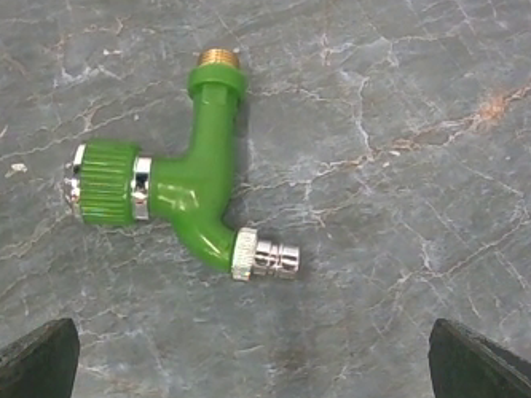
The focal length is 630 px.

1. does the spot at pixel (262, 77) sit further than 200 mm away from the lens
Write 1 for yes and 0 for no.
1
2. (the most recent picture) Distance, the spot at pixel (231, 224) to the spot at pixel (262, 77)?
As the crow flies, the spot at pixel (231, 224) to the spot at pixel (262, 77) is 79 mm.
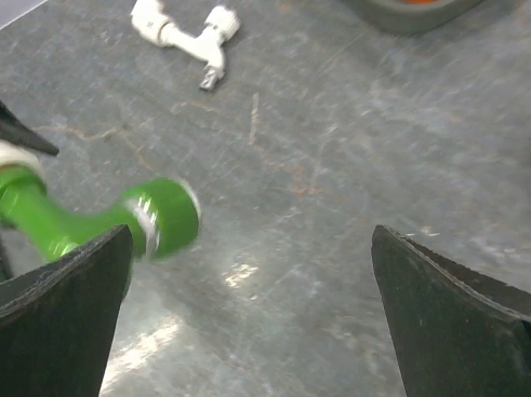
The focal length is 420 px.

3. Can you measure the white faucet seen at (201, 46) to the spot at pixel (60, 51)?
The white faucet seen at (201, 46) and the spot at pixel (60, 51) sit about 215 mm from each other.
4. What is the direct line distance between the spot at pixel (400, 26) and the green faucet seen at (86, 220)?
The estimated distance from the green faucet seen at (86, 220) to the spot at pixel (400, 26) is 419 mm.
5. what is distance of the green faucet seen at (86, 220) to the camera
Seen from the camera, the green faucet seen at (86, 220) lies at a depth of 177 mm.
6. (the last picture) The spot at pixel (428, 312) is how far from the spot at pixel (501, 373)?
Measured point to point, the spot at pixel (501, 373) and the spot at pixel (428, 312) are 29 mm apart.
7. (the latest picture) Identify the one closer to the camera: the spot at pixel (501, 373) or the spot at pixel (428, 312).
Of the spot at pixel (501, 373) and the spot at pixel (428, 312), the shallower in depth is the spot at pixel (501, 373).
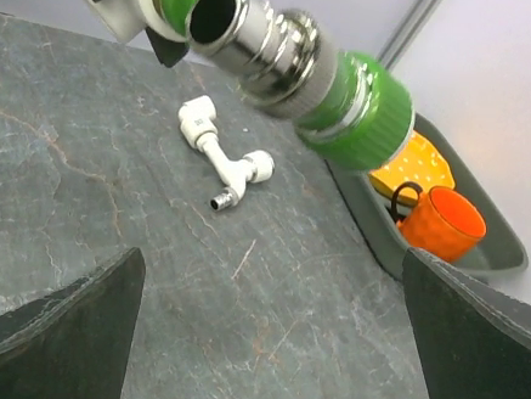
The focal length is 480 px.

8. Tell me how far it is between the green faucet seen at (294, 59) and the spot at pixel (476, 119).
A string stretched from the green faucet seen at (294, 59) to the spot at pixel (476, 119) would measure 755 mm.
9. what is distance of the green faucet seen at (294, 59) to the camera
The image puts the green faucet seen at (294, 59) at a depth of 100 mm.
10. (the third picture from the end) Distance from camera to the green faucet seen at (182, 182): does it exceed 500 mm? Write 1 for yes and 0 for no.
0
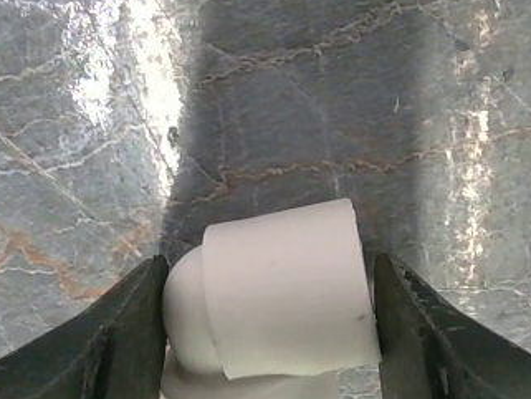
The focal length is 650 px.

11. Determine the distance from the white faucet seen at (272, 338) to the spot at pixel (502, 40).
Between the white faucet seen at (272, 338) and the spot at pixel (502, 40), the distance is 75 mm.
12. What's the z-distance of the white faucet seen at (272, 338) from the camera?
The depth at the white faucet seen at (272, 338) is 126 mm.
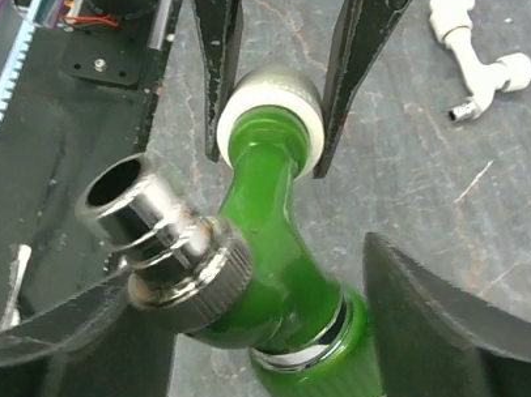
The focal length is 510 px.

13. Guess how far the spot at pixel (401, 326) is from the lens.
The distance between the lens and the spot at pixel (401, 326) is 106 mm.
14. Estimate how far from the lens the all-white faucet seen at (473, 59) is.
In camera coordinates, the all-white faucet seen at (473, 59) has a depth of 519 mm.
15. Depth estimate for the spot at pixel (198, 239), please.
The estimated depth of the spot at pixel (198, 239) from the camera is 95 mm.
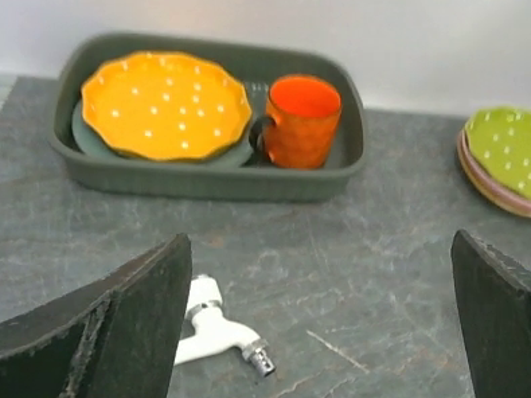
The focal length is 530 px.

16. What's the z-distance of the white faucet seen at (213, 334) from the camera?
The white faucet seen at (213, 334) lies at roughly 459 mm from the camera.
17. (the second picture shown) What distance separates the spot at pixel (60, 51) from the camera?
The spot at pixel (60, 51) sits 560 mm from the camera.
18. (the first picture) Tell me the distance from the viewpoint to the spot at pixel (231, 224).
The spot at pixel (231, 224) sits 289 mm from the camera.
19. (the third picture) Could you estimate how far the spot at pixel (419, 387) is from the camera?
The image puts the spot at pixel (419, 387) at a depth of 489 mm.
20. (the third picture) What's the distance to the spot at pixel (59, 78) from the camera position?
The spot at pixel (59, 78) is at a depth of 577 mm.
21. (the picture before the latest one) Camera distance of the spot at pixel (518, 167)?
The depth at the spot at pixel (518, 167) is 504 mm.
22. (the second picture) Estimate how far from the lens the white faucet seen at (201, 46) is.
The distance between the camera and the white faucet seen at (201, 46) comes out to 497 mm.
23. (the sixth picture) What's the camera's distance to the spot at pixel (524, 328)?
The estimated depth of the spot at pixel (524, 328) from the camera is 95 mm.
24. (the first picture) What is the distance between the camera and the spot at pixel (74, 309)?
The spot at pixel (74, 309) sits 280 mm from the camera.
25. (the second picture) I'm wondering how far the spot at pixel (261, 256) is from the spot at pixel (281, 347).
Measured point to point, the spot at pixel (281, 347) and the spot at pixel (261, 256) are 85 mm apart.
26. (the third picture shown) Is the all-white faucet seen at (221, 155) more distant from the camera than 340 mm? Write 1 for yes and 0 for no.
1
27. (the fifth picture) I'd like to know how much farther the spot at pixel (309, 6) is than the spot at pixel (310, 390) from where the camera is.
The difference in camera distance, the spot at pixel (309, 6) minus the spot at pixel (310, 390), is 412 mm.
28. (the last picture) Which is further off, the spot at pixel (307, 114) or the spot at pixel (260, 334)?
Given the spot at pixel (307, 114) and the spot at pixel (260, 334), the farther one from the lens is the spot at pixel (307, 114).
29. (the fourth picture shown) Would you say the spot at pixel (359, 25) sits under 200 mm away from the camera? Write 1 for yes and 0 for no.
1
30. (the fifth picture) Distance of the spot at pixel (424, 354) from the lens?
The distance between the lens and the spot at pixel (424, 354) is 90 mm.
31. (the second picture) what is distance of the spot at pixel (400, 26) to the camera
From the lens, the spot at pixel (400, 26) is about 465 mm away.
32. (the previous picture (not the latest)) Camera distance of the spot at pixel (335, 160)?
Relative to the camera, the spot at pixel (335, 160) sits at a depth of 475 mm.
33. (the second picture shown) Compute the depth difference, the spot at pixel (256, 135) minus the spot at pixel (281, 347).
From the viewpoint, the spot at pixel (256, 135) is farther than the spot at pixel (281, 347) by approximately 82 mm.
